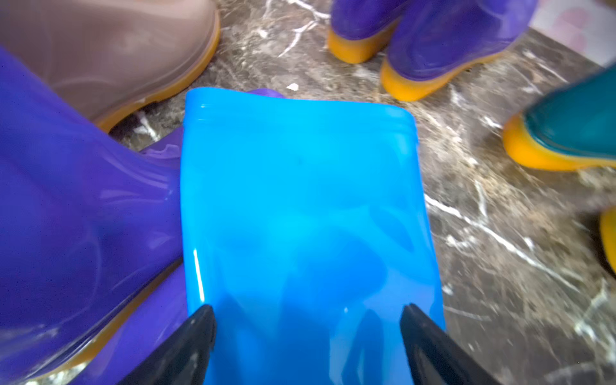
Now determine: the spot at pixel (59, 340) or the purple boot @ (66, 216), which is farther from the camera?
spot at pixel (59, 340)

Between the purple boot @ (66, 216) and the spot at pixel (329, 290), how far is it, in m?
0.111

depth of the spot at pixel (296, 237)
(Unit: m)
0.113

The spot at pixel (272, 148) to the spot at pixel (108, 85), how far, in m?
0.157

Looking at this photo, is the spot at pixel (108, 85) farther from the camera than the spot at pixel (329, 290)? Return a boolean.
true

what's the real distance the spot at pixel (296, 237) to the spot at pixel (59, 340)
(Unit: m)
0.121

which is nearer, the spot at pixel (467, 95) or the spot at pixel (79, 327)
spot at pixel (79, 327)

